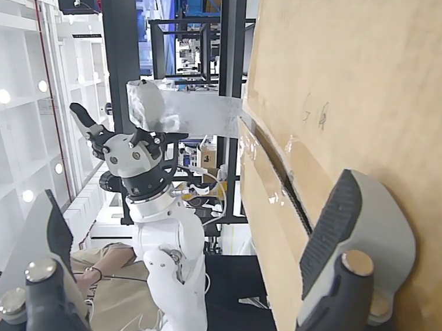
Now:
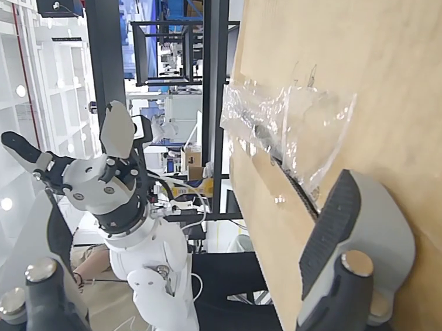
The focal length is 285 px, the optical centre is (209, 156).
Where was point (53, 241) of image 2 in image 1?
on the gripper
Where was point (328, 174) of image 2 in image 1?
hidden
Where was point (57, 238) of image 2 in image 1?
on the gripper
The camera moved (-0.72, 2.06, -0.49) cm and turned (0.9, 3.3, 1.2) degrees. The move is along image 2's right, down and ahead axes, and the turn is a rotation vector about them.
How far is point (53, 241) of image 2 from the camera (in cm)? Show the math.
In image 1: it moves with the camera, so can't triangulate
Estimated depth ≈ 8.9 cm
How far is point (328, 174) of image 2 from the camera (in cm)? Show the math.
In image 1: hidden, so can't triangulate
Estimated depth ≈ 12.7 cm
